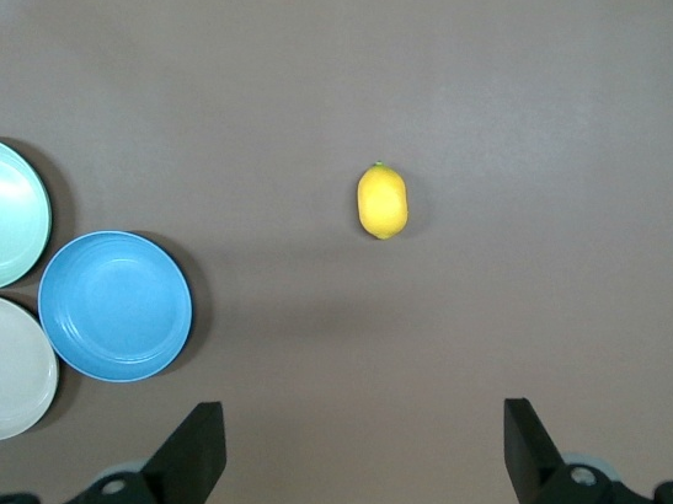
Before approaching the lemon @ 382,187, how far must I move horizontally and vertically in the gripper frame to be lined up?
0.3 centimeters to the left / 6.7 centimeters up
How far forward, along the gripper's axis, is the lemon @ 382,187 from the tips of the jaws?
approximately 39.6 centimeters
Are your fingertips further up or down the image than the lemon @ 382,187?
down
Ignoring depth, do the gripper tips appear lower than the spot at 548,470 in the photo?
no
